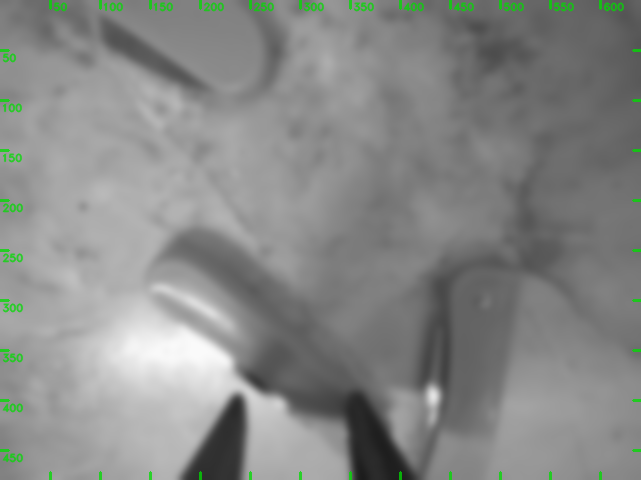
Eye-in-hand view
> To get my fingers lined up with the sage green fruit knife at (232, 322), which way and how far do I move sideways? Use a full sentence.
For the fingers to line up with the sage green fruit knife at (232, 322), the hand should shift 2 cm left.
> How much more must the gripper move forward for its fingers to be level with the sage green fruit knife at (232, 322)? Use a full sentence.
Along the gripper's pointing direction, the sage green fruit knife at (232, 322) lies ahead of the fingertips by 1 cm.
